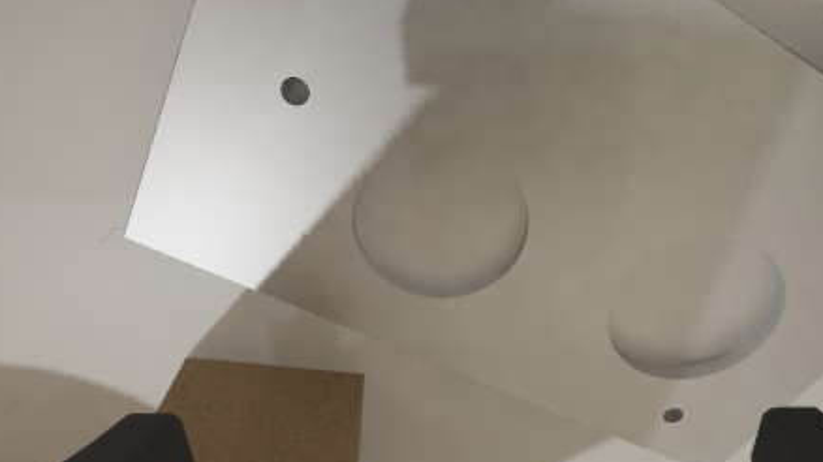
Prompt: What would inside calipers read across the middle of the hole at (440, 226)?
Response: 1.5 inches

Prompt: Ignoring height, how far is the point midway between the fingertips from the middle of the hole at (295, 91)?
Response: 1.8 inches

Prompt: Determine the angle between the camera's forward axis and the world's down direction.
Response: 29 degrees

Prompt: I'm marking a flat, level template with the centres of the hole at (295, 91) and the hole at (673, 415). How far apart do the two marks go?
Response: 4.8 inches

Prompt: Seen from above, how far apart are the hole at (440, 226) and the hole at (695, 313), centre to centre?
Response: 2.5 inches

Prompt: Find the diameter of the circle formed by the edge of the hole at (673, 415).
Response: 0.2 inches

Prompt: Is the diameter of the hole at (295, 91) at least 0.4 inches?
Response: nope

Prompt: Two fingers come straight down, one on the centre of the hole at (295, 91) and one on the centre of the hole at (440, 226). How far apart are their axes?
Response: 1.5 inches

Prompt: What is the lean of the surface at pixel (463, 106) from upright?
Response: 90 degrees

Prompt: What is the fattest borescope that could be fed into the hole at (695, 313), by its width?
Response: 1.6 inches

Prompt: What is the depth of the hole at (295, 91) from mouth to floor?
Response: 0.2 inches

